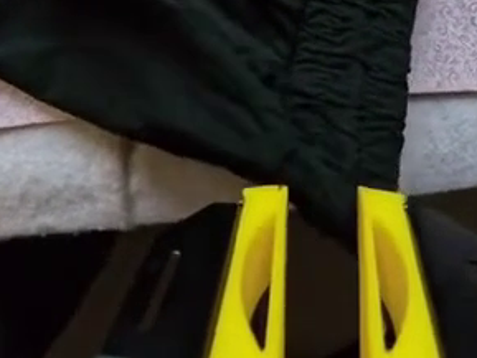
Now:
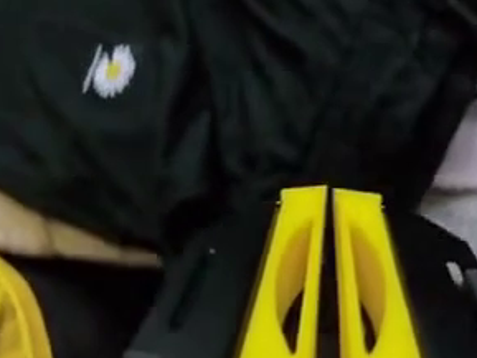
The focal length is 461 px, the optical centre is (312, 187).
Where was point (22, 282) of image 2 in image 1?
out of view
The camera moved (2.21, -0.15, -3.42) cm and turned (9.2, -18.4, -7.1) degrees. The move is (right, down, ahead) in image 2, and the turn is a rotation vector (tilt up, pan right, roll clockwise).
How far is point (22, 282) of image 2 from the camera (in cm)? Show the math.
Match in image 1: out of view, so can't triangulate
Estimated depth ≈ 25.9 cm
